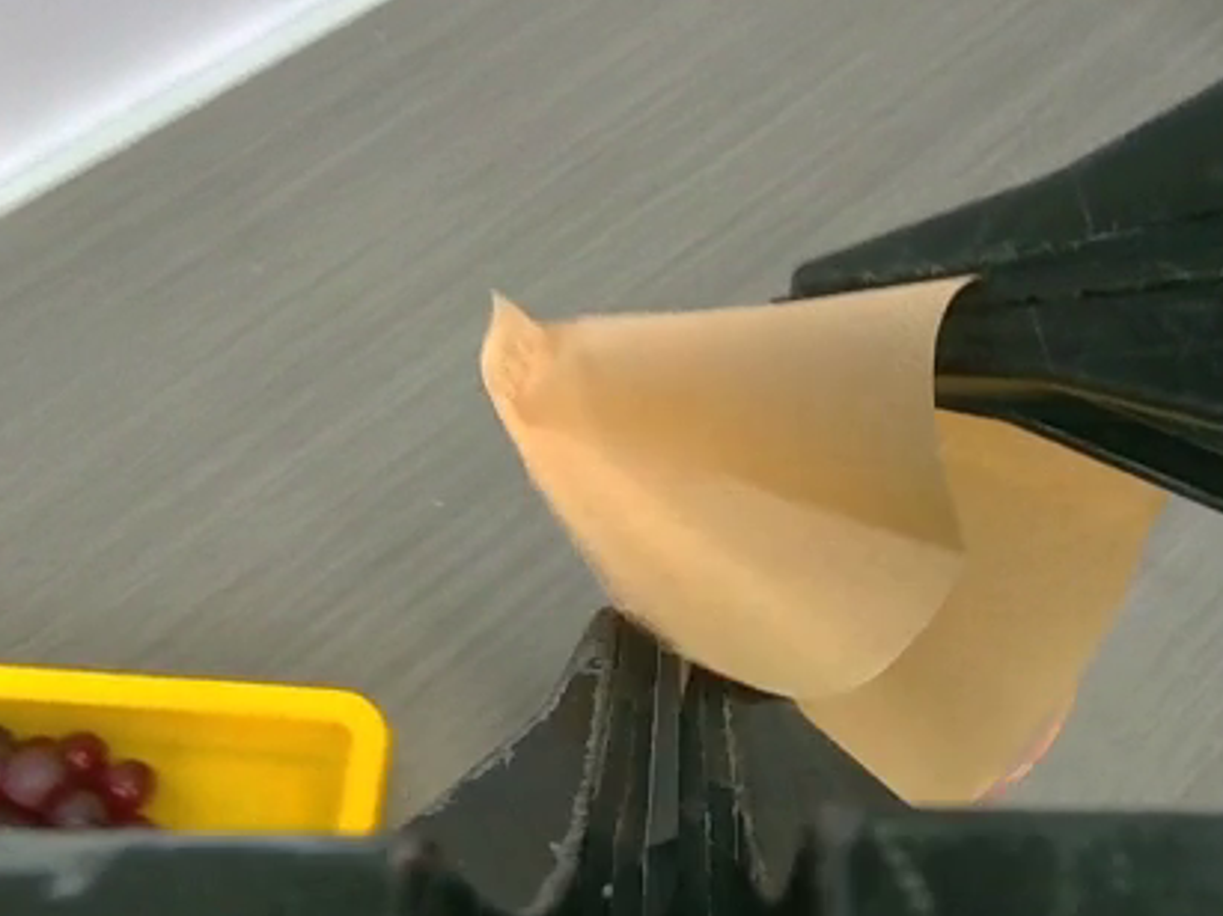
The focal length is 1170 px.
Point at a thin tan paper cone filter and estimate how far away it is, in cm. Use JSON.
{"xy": [891, 563], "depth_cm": 12.1}
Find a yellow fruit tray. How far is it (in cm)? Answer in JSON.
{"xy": [251, 756], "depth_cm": 46.4}
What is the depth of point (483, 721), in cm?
48.3
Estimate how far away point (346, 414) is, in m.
0.537
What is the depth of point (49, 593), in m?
0.494
